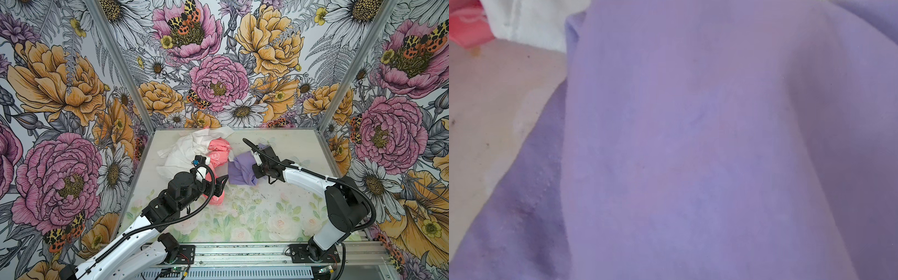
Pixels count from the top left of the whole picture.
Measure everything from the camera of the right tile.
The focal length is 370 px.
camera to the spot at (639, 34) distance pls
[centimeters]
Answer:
11.9
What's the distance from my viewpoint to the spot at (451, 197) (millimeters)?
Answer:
219
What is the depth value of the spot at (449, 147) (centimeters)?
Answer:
22.8
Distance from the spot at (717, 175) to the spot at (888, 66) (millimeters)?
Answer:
82
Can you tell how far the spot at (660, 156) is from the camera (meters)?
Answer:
0.097
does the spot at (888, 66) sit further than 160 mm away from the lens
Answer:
no
